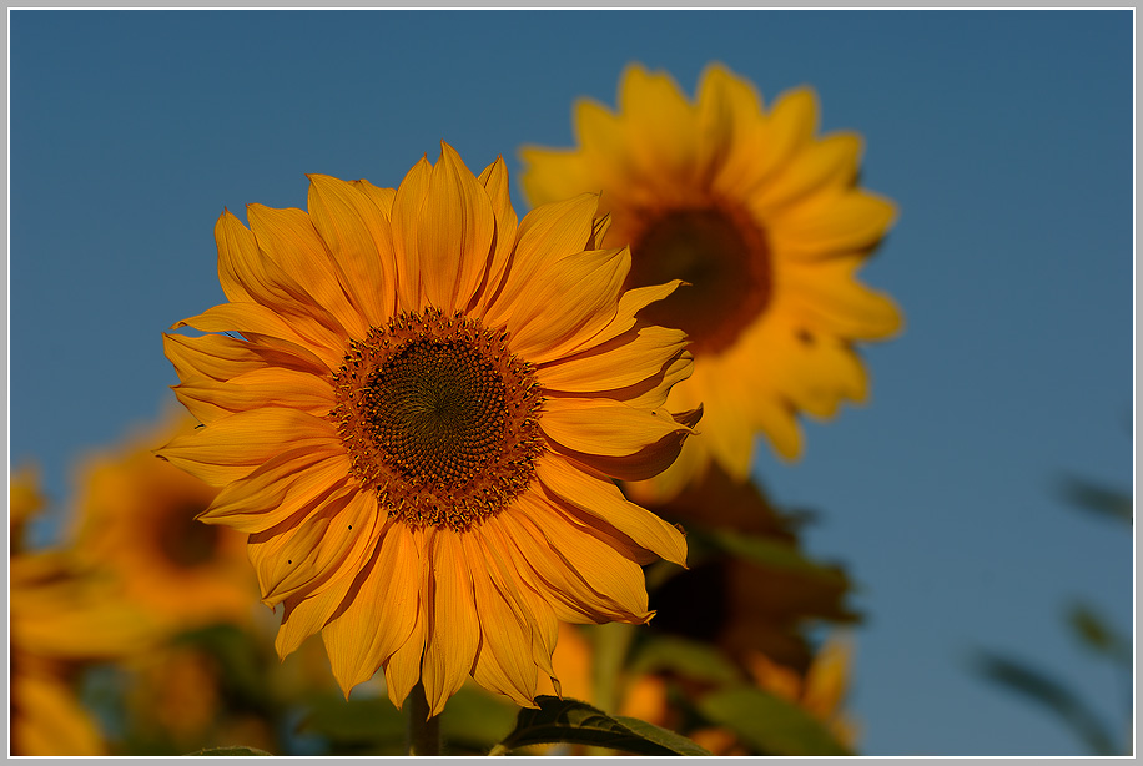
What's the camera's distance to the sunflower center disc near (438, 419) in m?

~0.568 meters

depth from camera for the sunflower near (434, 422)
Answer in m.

~0.567 meters

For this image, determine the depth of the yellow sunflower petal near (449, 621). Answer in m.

~0.542 meters

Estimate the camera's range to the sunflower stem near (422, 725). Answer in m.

~0.542 meters

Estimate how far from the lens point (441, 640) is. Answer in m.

~0.538 meters

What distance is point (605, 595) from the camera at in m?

~0.535 meters

